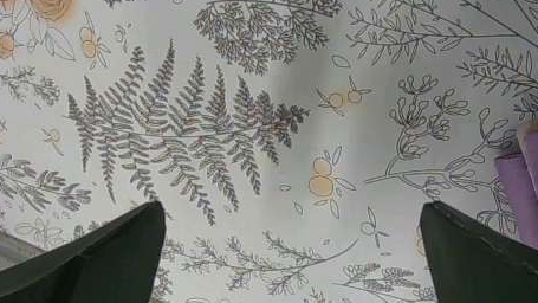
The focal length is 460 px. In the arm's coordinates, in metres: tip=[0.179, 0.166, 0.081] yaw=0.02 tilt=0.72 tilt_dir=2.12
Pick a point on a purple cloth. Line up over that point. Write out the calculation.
Purple cloth: at (512, 167)
Going straight down, the gripper lands at: (359, 150)
Offset right in the image: about 0.065 m
Offset up in the image: about 0.003 m
Image right, in the arm's axes = (cos(yaw), sin(yaw)) = (cos(0.02), sin(0.02)) = (1.000, 0.020)
Image up, in the arm's axes = (-sin(yaw), cos(yaw)) = (-0.020, 1.000)
Move = offset right * image right + offset up * image up = 0.065 * (1.000, 0.020) + 0.003 * (-0.020, 1.000) = (0.065, 0.004) m
Target = tip + move = (0.179, 0.166) + (0.065, 0.004) = (0.244, 0.170) m
Distance to move = sqrt(0.065^2 + 0.004^2) = 0.065 m
Lined up before moving (within 0.02 m)? 0.065 >= 0.02, so no
